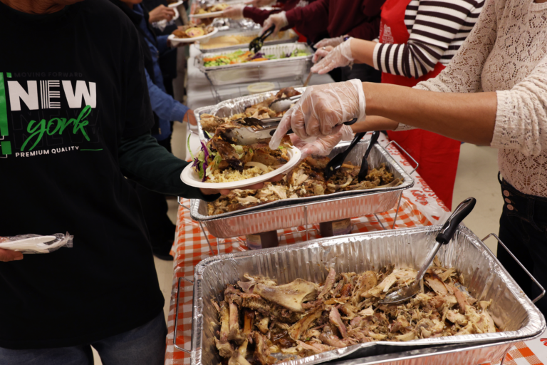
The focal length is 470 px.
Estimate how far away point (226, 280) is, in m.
0.900
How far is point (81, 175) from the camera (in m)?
0.800
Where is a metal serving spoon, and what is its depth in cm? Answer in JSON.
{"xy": [431, 256], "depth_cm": 83.6}
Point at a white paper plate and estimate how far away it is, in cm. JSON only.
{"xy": [197, 182], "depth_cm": 84.0}
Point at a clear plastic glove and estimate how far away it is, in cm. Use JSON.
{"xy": [323, 110], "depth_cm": 80.3}
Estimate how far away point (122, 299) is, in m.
0.882
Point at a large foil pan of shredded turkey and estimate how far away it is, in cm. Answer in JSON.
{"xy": [312, 204], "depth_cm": 98.3}
